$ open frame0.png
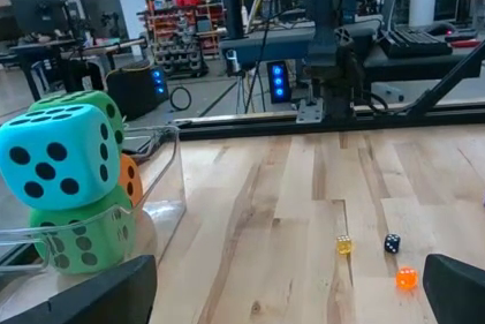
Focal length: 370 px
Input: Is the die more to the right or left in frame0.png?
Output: left
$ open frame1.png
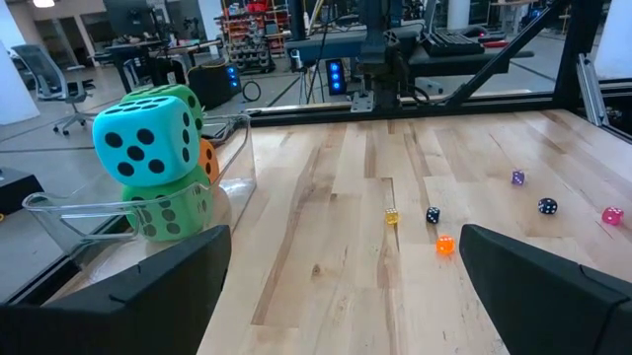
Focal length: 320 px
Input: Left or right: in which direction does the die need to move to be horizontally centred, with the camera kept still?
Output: right
